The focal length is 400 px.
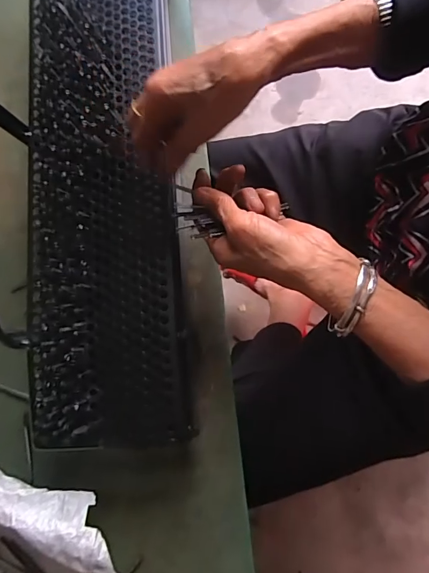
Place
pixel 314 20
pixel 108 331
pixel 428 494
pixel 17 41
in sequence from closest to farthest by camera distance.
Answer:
pixel 314 20 < pixel 108 331 < pixel 17 41 < pixel 428 494

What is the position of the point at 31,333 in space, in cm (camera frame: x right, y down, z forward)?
(-16.7, 4.0, 38.6)

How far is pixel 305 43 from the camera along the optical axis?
0.939 ft

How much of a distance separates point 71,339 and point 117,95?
0.245m

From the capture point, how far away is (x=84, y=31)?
39.0 cm

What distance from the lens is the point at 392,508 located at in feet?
3.266

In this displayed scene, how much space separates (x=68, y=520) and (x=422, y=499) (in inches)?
35.83

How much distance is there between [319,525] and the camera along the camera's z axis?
995 millimetres

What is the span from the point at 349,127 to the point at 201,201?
260mm

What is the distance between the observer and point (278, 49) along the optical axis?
0.277m

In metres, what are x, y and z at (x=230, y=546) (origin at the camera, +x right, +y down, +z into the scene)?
(0.016, 0.250, 0.428)

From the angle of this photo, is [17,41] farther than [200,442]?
Yes

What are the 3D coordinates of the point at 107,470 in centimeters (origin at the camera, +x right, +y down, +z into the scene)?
(-10.5, 17.8, 42.8)

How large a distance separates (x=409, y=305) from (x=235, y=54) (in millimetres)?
227

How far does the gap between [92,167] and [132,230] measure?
0.239 feet

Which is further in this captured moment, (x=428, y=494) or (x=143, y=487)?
(x=428, y=494)

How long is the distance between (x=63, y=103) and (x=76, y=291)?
0.610 feet

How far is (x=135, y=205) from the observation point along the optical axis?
38.7 centimetres

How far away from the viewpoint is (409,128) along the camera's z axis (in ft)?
1.343

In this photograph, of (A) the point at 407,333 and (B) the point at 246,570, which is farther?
(B) the point at 246,570

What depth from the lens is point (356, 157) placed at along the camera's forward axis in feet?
1.427

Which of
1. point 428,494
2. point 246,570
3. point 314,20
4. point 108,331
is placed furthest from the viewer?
point 428,494

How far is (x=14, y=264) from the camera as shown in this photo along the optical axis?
0.477 metres
